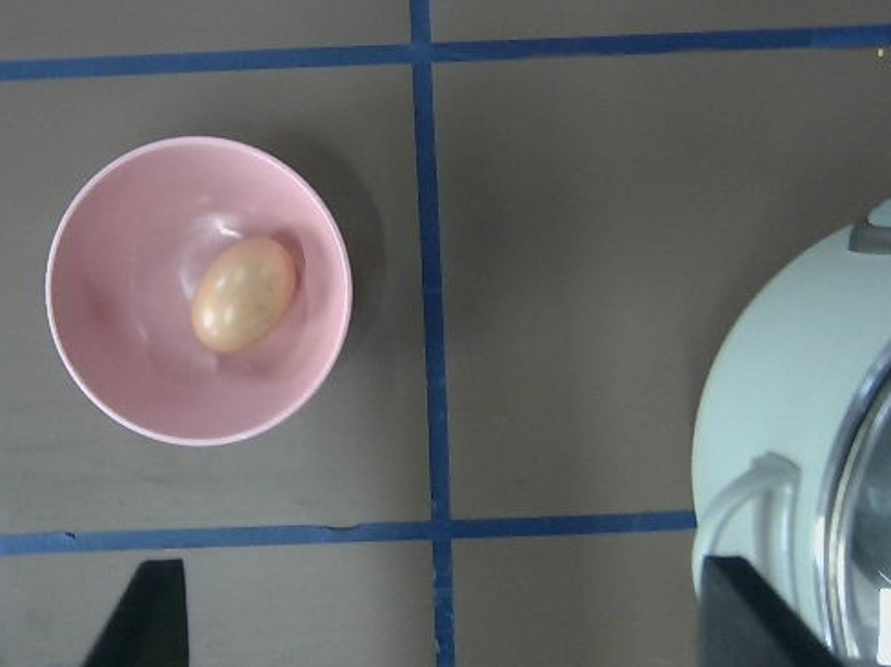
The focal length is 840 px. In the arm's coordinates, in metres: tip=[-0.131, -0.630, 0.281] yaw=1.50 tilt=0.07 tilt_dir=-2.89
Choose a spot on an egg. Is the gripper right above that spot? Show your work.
Egg: pixel (244, 295)
Where the gripper would land: (409, 369)
Offset right in the image ≈ -0.076 m
Offset up in the image ≈ 0.040 m
Image right, in the arm's axes = (cos(yaw), sin(yaw)) = (cos(1.50), sin(1.50)) = (0.071, 0.997)
Image up, in the arm's axes = (-sin(yaw), cos(yaw)) = (-0.997, 0.071)
Move = offset right * image right + offset up * image up = -0.076 * (0.071, 0.997) + 0.040 * (-0.997, 0.071) = (-0.045, -0.073) m
New position = tip + move = (-0.131, -0.630) + (-0.045, -0.073) = (-0.176, -0.703) m
Length of the move = sqrt((-0.045)^2 + (-0.073)^2) = 0.086 m
Lined up (within 0.02 m)? 0.086 >= 0.02, so no
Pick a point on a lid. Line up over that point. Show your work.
Lid: pixel (886, 555)
Where the gripper would land: (409, 369)
Offset right in the image ≈ 0.208 m
Offset up in the image ≈ -0.074 m
Image right, in the arm's axes = (cos(yaw), sin(yaw)) = (cos(1.50), sin(1.50)) = (0.071, 0.997)
Image up, in the arm's axes = (-sin(yaw), cos(yaw)) = (-0.997, 0.071)
Move = offset right * image right + offset up * image up = 0.208 * (0.071, 0.997) + (-0.074) * (-0.997, 0.071) = (0.089, 0.202) m
New position = tip + move = (-0.131, -0.630) + (0.089, 0.202) = (-0.042, -0.428) m
Length of the move = sqrt(0.089^2 + 0.202^2) = 0.221 m
Lined up to begin with (within 0.02 m)? 0.221 >= 0.02, so no
